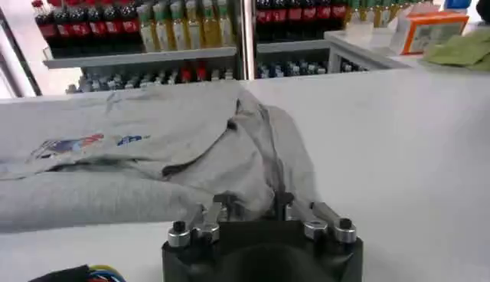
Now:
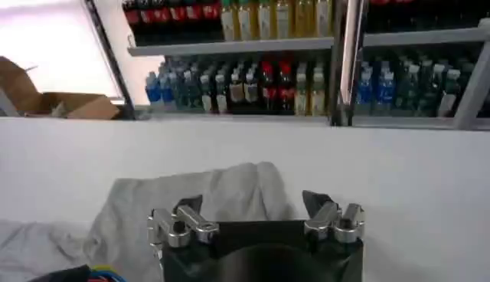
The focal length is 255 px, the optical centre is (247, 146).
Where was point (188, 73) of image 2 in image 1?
[112, 82]
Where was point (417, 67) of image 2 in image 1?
[298, 68]
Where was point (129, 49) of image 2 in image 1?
[45, 61]
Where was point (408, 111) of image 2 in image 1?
hidden
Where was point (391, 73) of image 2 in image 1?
[282, 73]
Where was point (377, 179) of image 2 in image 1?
[254, 95]
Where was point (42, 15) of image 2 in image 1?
out of view
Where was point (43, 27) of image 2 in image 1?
out of view
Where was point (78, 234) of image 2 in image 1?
[79, 134]
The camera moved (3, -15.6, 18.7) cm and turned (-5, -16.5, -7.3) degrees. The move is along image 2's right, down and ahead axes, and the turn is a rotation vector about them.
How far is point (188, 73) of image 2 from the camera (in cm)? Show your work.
In image 1: (112, 82)
Lens distortion: small
Corrected for the turn = (112, 82) rotated by (5, 16.5, 7.3) degrees = (203, 54)
Shift in y = 54 - 73 = -19 px
Pixels from centre = 54 - 146 = -92 px
Depth = (focal length × move down - pixels from centre × move ahead) / shift = (255 × (-15.6) - (-92) × 18.7) / (-19) = (-3978 - (-1720.4)) / (-19) = -2257.6 / (-19) = 118.8 cm
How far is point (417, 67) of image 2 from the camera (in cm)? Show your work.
In image 1: (298, 68)
Lens distortion: small
Corrected for the turn = (298, 68) rotated by (5, 16.5, 7.3) degrees = (398, 45)
Shift in y = 45 - 67 = -22 px
Pixels from centre = 45 - 146 = -101 px
Depth = (focal length × move down - pixels from centre × move ahead) / shift = (255 × (-15.6) - (-101) × 18.7) / (-22) = (-3978 - (-1888.7)) / (-22) = -2089.3 / (-22) = 95.0 cm
